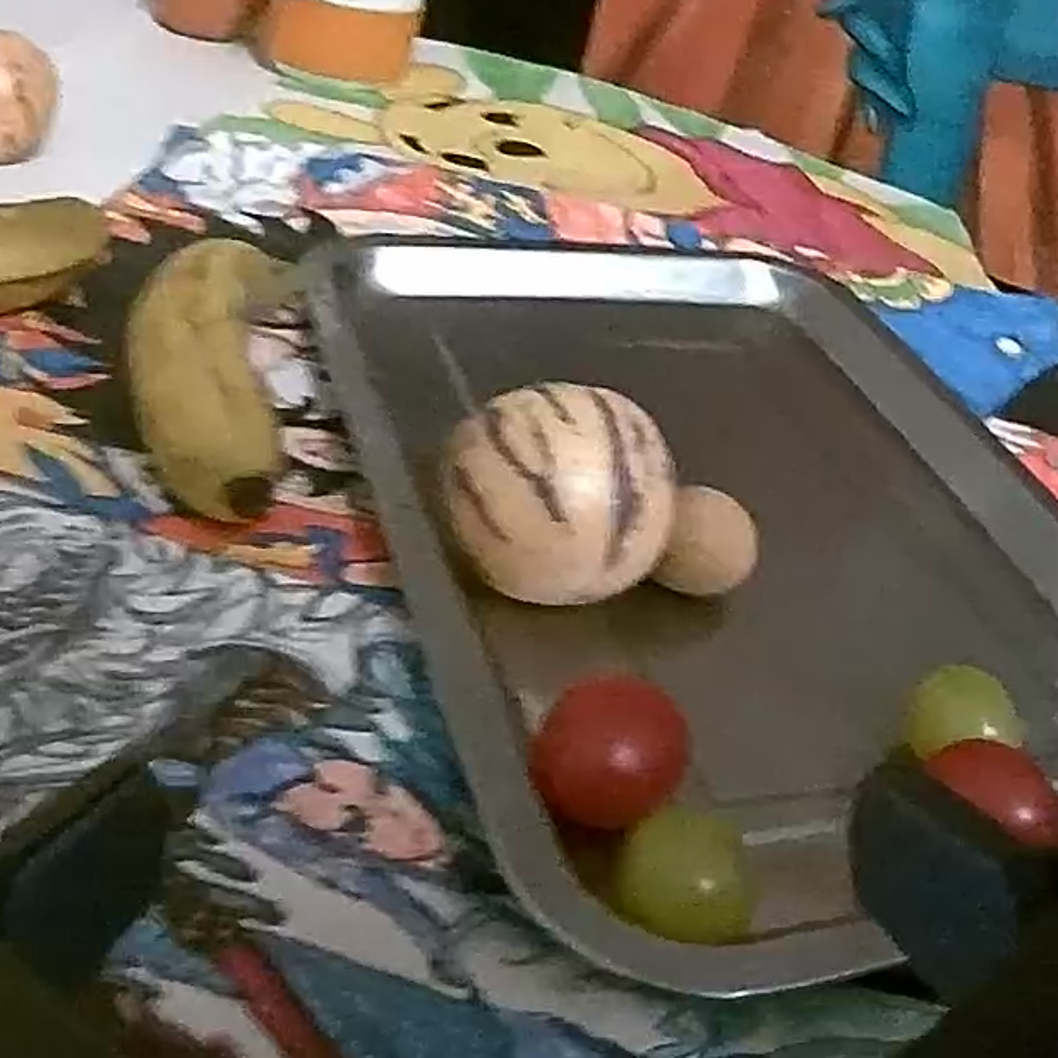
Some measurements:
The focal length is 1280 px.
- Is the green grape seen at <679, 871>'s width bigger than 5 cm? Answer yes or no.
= no
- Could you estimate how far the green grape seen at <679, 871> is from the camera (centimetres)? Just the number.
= 21.1
